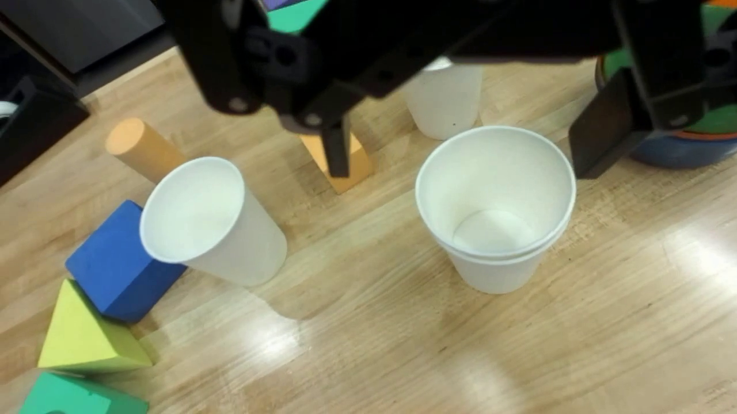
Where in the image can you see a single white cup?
[247,248]

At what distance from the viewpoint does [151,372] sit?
0.324m
